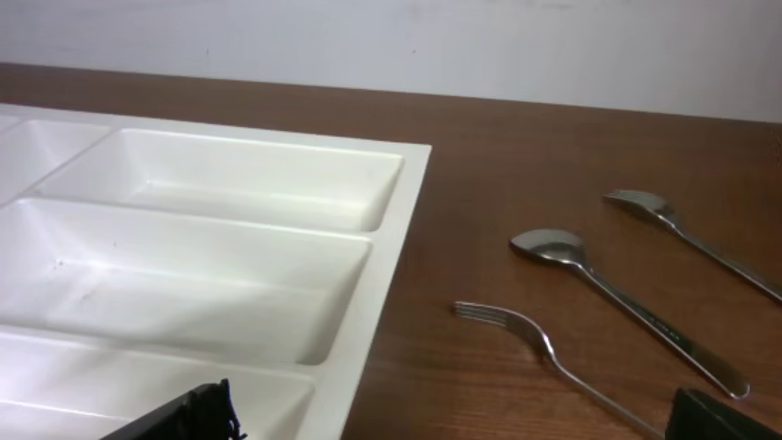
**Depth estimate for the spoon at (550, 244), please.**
~355 mm

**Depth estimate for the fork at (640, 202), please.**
~403 mm

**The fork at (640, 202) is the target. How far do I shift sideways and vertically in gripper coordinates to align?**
right: 169 mm, then down: 65 mm

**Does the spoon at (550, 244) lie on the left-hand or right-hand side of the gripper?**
right

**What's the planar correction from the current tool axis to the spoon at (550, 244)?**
right: 78 mm, then down: 79 mm

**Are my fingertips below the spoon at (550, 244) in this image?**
yes

